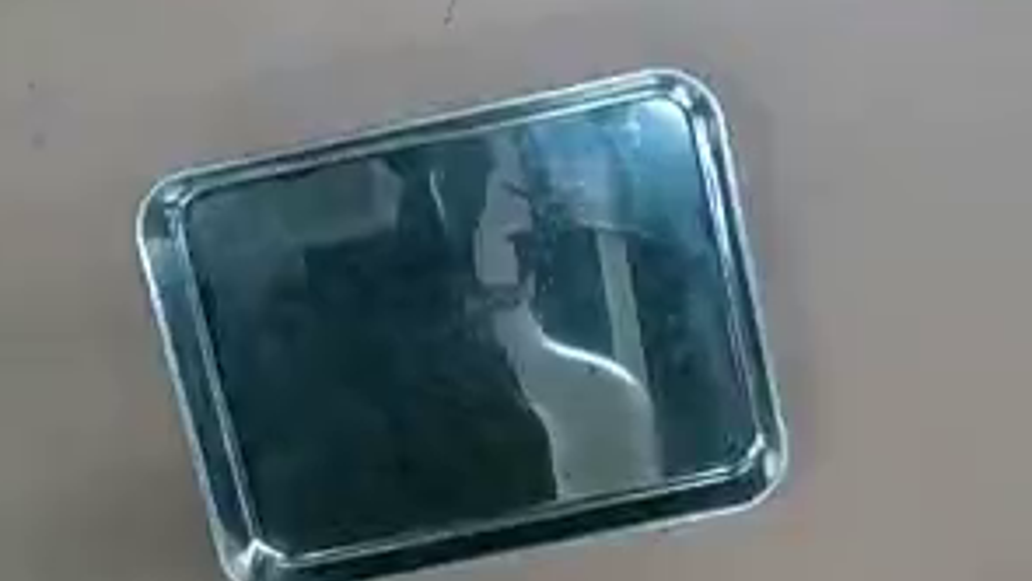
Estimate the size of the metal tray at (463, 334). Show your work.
Physical size ~ 26.6 cm
Edges: (181, 395), (753, 278)
Size in pixels = sqrt((753 - 181)**2 + (395 - 278)**2) = 584 px
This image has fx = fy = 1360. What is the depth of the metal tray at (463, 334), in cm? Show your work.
Distance from the camera = focal length * physical size / size in pixels = 1360 * 26.6 / 584 = 61.9 cm
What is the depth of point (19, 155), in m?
0.616
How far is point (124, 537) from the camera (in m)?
0.638
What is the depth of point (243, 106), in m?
0.614
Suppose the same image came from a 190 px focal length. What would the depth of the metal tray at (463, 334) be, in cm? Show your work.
Distance from the camera = focal length * physical size / size in pixels = 190 * 26.6 / 584 = 8.7 cm
